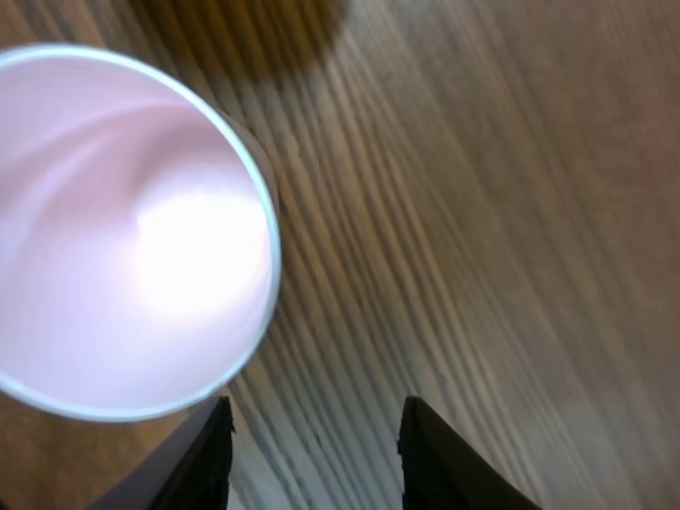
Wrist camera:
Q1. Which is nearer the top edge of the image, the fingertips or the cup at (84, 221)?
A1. The cup at (84, 221).

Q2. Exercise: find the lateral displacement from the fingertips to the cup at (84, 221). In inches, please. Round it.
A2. Left by 3 in.

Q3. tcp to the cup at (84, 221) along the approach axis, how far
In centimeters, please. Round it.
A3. 7 cm.

